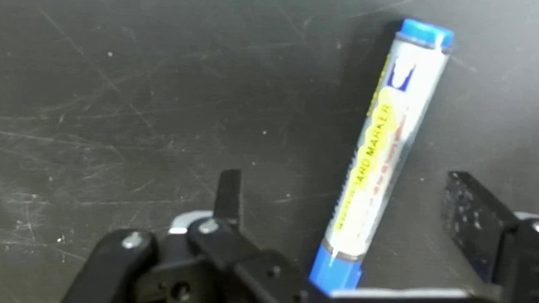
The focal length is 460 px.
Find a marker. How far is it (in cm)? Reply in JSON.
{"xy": [384, 145], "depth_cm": 16.1}
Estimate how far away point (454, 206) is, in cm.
16.0
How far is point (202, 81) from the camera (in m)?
0.174
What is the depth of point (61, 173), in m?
0.191
